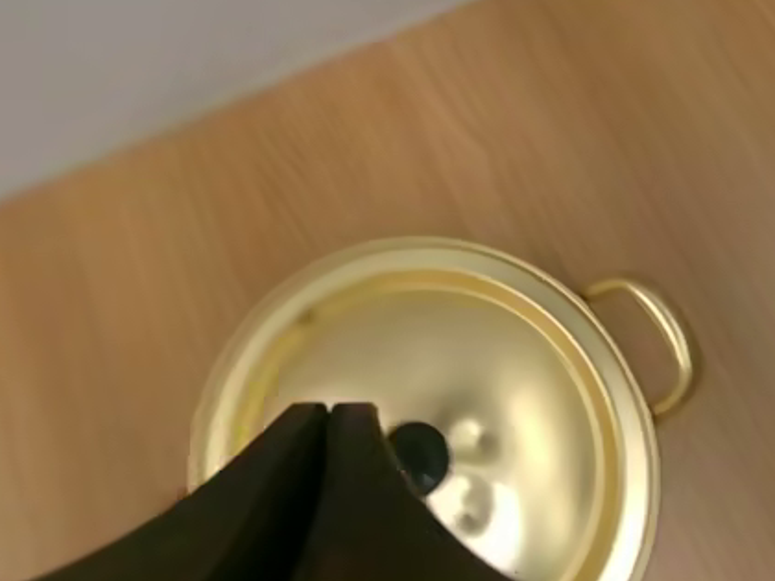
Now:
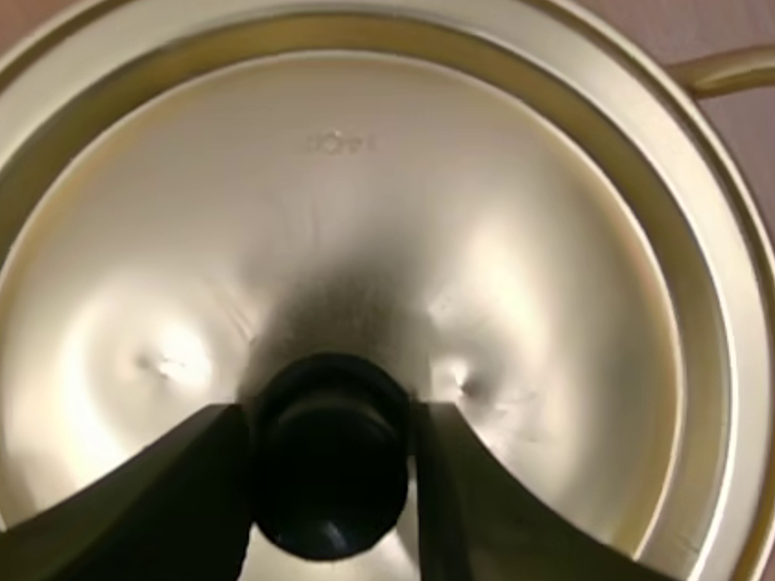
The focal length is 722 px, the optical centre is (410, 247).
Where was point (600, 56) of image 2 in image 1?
[539, 284]
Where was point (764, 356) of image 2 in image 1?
[639, 431]
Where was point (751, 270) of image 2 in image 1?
[625, 385]
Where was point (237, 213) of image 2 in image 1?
[372, 360]
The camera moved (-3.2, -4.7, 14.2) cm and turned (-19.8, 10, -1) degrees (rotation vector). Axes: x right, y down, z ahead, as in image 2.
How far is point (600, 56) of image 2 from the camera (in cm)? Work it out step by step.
Match in image 1: (539, 284)
Lens distortion: small
Corrected for the turn = (539, 284) rotated by (19.8, -10, 1) degrees = (415, 30)
Disparity in x = 415 - 600 = -185 px
Pixels from centre = 415 - 410 = 5 px
Depth = (focal length × move right - pixels from centre × move ahead) / disparity = (722 × (-3.2) - 5 × 14.2) / (-185) = (-2310.4 - 71) / (-185) = -2381.4 / (-185) = 12.9 cm
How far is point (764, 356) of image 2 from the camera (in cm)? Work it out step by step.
Match in image 1: (639, 431)
Lens distortion: small
Corrected for the turn = (639, 431) rotated by (19.8, -10, 1) degrees = (500, 177)
Disparity in x = 500 - 764 = -264 px
Pixels from centre = 500 - 410 = 90 px
Depth = (focal length × move right - pixels from centre × move ahead) / disparity = (722 × (-3.2) - 90 × 14.2) / (-264) = (-2310.4 - 1278) / (-264) = -3588.4 / (-264) = 13.6 cm
